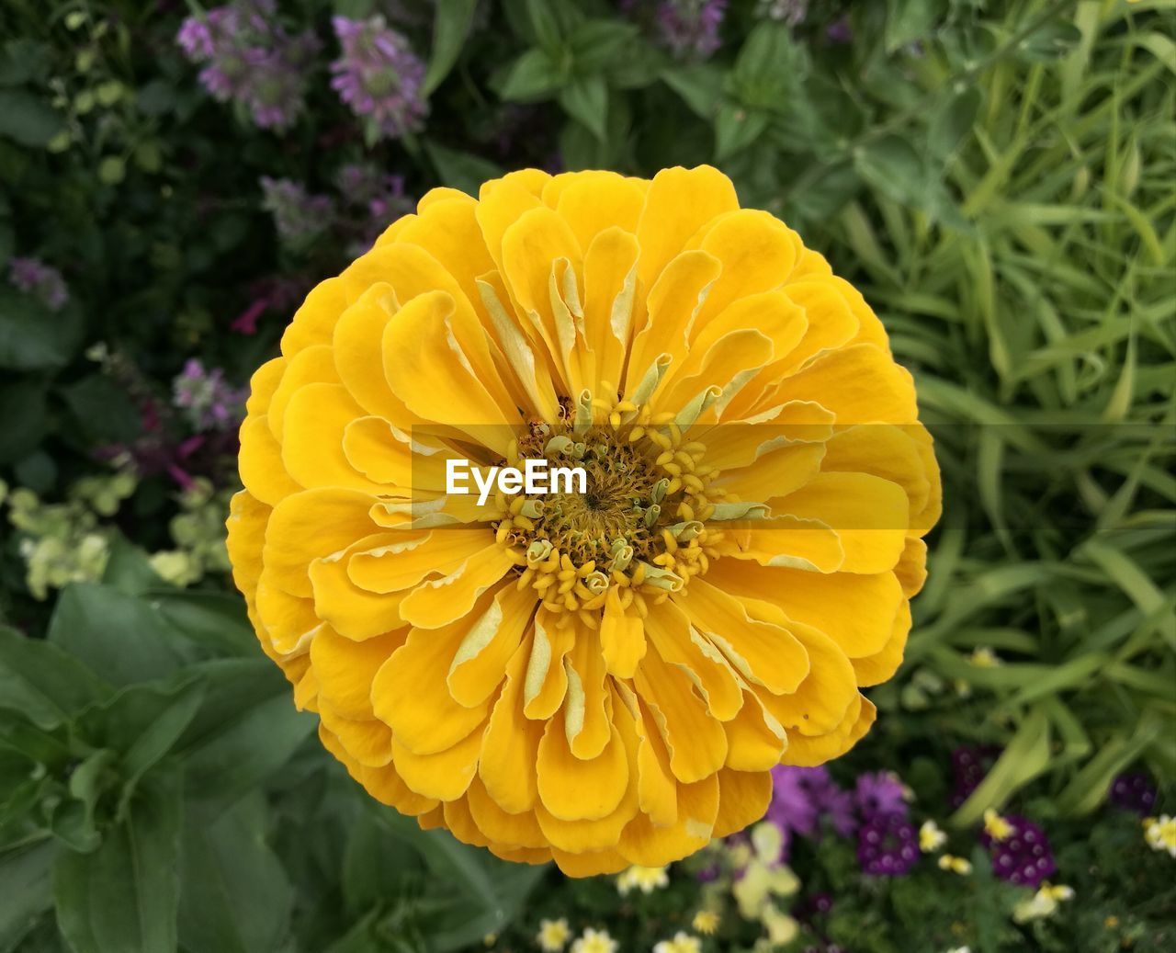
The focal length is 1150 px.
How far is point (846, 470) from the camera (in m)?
0.176
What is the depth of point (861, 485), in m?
0.171
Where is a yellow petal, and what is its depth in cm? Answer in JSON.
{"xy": [424, 692], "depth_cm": 16.2}
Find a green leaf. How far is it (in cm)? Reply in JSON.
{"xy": [240, 731], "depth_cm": 20.2}
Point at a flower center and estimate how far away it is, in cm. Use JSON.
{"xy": [612, 509], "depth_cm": 18.7}
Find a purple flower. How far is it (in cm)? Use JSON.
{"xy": [378, 75], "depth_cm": 24.9}
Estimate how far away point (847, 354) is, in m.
0.169
